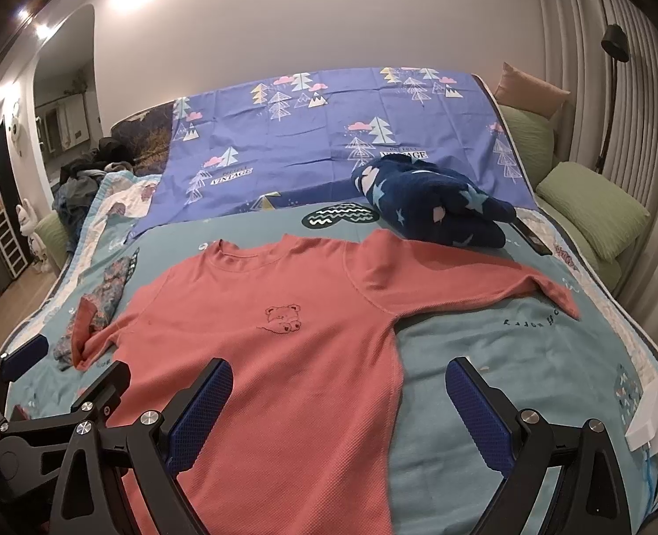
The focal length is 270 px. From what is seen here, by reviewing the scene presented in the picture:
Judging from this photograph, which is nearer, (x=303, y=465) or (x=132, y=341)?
(x=303, y=465)

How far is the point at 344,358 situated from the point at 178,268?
31.5cm

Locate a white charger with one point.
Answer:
(645, 419)

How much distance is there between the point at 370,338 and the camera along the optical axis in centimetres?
26.1

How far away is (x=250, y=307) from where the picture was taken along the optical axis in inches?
12.47

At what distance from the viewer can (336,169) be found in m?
0.78

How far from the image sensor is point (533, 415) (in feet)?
0.19

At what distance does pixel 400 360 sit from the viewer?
0.793 feet

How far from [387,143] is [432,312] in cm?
74.7

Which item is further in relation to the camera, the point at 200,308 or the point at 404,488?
the point at 200,308

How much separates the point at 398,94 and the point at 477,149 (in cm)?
39.2

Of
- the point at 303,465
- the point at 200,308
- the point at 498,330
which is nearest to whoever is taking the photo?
the point at 303,465

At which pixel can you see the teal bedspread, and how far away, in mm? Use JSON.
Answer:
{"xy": [515, 371], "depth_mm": 213}

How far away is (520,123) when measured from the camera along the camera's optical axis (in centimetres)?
87.7

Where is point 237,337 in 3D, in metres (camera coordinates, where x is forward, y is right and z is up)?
(0.265, -0.095, -0.072)

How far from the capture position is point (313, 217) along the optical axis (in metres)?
0.51

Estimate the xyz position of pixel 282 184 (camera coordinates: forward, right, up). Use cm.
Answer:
(76.1, -13.6, 24.1)

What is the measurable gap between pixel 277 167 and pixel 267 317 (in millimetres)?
646

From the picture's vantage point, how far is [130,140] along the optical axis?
0.94 metres
